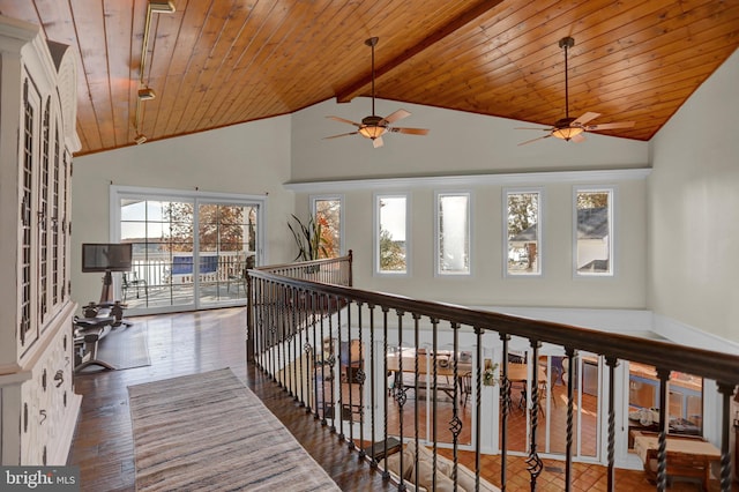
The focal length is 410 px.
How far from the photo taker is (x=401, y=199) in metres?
8.48

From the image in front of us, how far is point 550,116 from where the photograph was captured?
7.32 metres

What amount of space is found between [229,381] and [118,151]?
4.87 meters

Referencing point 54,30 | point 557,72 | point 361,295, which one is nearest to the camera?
point 361,295

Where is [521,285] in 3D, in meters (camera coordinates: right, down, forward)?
(2.94, 0.77, 7.84)

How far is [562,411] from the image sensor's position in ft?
27.8

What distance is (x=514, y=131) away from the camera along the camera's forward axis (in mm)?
7867

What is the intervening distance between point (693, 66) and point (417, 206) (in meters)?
4.69

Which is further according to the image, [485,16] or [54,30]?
[485,16]

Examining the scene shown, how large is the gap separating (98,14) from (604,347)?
355 cm

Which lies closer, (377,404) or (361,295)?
(361,295)

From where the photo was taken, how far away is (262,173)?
8.38m

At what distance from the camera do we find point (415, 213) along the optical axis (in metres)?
8.34

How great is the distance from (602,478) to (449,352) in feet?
11.7

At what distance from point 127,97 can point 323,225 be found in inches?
187

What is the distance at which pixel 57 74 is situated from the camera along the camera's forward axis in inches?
92.2

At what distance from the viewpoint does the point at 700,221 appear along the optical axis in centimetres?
577

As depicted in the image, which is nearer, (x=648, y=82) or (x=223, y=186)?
(x=648, y=82)

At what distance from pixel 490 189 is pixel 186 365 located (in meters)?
6.15

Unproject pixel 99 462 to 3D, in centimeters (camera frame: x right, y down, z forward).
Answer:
(-167, 134, 251)

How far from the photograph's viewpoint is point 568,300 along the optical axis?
7660 millimetres

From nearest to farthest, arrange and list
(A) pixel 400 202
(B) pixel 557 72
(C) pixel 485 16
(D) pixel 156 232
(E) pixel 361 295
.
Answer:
(E) pixel 361 295 < (C) pixel 485 16 < (B) pixel 557 72 < (D) pixel 156 232 < (A) pixel 400 202

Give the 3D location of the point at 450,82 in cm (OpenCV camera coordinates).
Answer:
(144, -289, 716)
